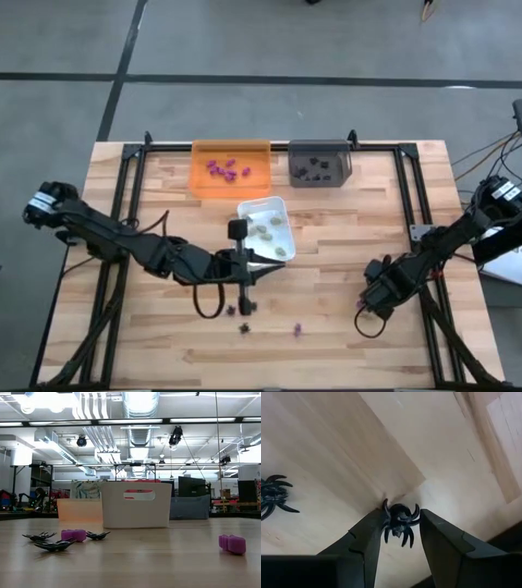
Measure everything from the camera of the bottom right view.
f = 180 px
The estimated depth of the black spider @ (399, 521) from the camera is 0.107 meters.
Point (430, 435) lies at roughly 0.087 meters from the camera.
Of point (459, 562) and point (519, 502), the one nearer the lens is point (459, 562).
Relative to the camera, point (437, 550) sits at a depth of 0.080 meters.
In this image, the depth of point (429, 536) is roughly 0.089 meters.
Measured from the camera, point (486, 456) is 0.098 meters away.
Looking through the camera, point (427, 515) is about 0.095 meters away.
From the black spider @ (399, 521) to point (427, 515) it is 0.020 meters.
